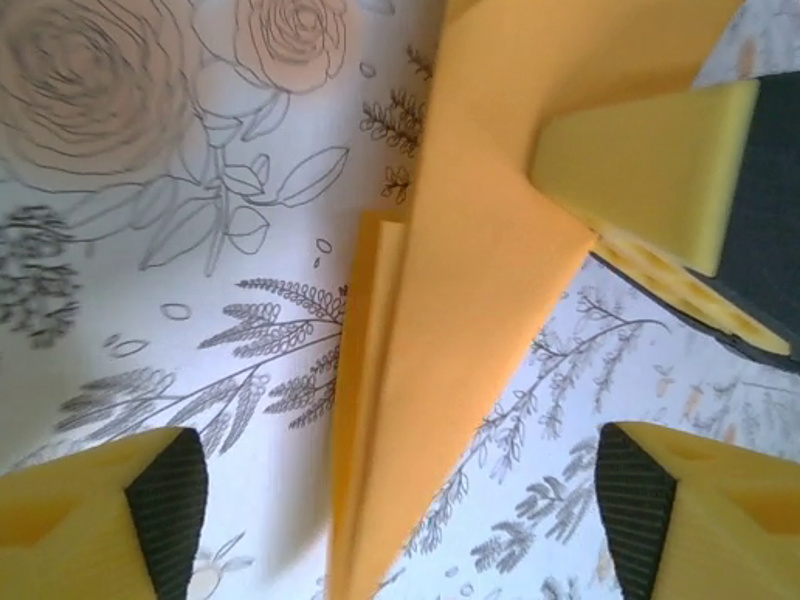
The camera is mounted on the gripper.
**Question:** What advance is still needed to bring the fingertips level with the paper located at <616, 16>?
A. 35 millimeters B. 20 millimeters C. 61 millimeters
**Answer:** C.

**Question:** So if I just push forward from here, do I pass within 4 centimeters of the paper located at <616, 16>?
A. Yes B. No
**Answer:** B.

